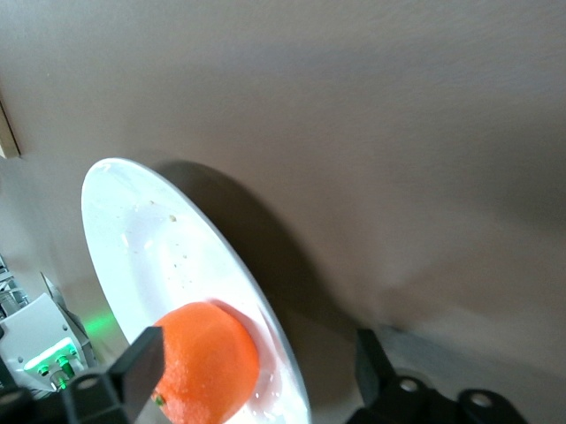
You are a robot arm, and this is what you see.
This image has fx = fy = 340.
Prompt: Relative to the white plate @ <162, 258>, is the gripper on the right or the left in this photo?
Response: Right.

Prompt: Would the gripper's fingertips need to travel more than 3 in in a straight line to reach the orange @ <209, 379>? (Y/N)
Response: N.

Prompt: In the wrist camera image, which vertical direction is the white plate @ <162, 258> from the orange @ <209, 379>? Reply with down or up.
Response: Up.

